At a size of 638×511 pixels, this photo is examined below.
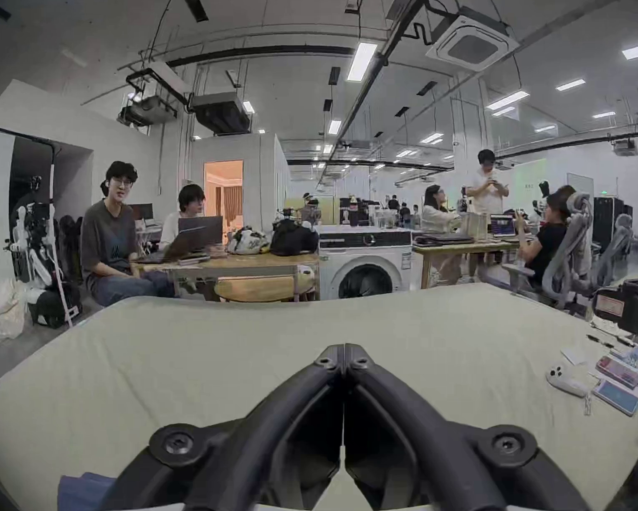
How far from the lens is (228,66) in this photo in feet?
15.930

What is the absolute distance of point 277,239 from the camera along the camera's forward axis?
1.311 metres

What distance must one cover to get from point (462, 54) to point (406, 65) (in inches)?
149.36

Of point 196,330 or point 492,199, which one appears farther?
point 492,199

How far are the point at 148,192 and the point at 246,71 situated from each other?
4.221 metres

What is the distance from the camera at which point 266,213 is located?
6.121 meters

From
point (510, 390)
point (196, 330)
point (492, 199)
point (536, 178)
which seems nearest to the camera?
point (510, 390)

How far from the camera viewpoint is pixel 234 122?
490.9 centimetres

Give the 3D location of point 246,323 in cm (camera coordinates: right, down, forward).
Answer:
(-27.2, 25.6, 85.0)

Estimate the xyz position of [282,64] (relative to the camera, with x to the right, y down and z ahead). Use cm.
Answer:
(-114.6, -519.4, 508.8)

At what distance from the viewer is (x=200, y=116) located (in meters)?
4.333

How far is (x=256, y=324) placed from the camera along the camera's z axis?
0.846m

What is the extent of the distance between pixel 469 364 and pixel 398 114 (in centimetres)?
982.9

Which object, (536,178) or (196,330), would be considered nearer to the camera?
(196,330)

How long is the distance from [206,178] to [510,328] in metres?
6.726

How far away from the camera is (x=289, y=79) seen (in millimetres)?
5882

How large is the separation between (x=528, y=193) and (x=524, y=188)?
0.754 ft

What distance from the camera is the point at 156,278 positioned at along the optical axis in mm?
1243

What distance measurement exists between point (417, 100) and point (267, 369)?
9403 mm

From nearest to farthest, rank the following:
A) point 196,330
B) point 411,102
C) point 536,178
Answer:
1. point 196,330
2. point 536,178
3. point 411,102

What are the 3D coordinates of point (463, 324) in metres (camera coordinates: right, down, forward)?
(0.516, 0.259, 0.736)

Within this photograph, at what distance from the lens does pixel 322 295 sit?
4.671 ft
